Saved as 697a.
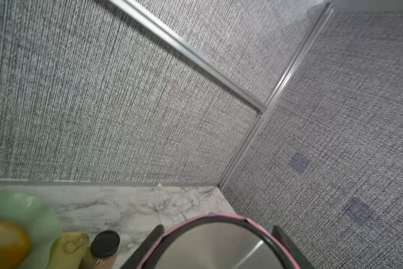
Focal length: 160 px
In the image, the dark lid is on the left.
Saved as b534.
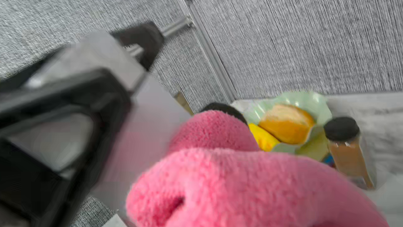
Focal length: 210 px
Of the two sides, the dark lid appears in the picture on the right.
